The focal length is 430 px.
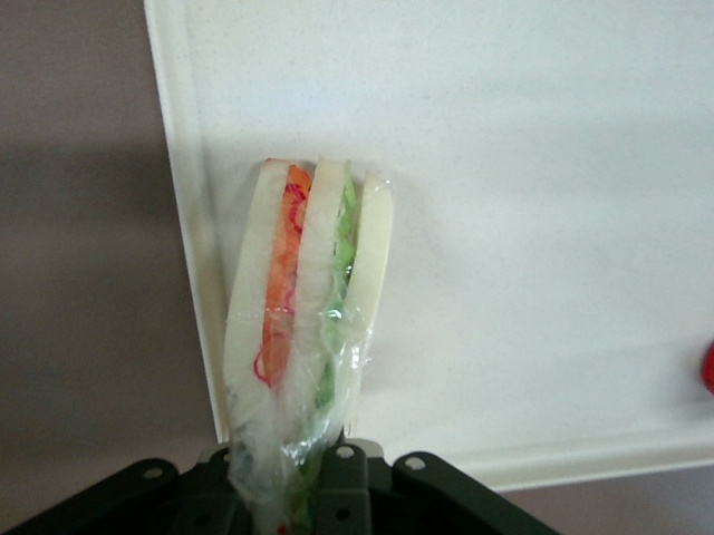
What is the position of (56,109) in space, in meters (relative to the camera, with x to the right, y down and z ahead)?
(-0.118, -0.063, 0.167)

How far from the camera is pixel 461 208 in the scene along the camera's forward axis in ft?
0.65

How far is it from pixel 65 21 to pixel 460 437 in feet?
0.85

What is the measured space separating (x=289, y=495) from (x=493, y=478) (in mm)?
185

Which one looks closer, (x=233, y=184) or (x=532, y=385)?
(x=233, y=184)

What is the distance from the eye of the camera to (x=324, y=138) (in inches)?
7.15

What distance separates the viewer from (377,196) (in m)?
0.17

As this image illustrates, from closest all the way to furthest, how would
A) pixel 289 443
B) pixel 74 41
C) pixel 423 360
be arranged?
pixel 289 443 → pixel 74 41 → pixel 423 360

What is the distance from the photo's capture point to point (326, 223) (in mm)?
146

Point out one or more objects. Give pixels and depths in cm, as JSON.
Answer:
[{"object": "cream tray", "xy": [536, 167], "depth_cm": 19.7}, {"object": "sandwich", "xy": [307, 312], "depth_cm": 12.7}]

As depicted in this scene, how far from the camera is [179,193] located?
0.18 meters

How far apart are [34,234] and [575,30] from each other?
242 mm

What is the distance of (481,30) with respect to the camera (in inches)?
6.91

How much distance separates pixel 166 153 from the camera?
0.18m

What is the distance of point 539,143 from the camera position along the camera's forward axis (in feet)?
0.63

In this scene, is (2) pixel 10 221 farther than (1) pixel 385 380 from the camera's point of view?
No

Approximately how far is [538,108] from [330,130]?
92 millimetres

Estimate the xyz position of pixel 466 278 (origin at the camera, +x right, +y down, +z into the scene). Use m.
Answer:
(0.052, 0.002, 0.209)
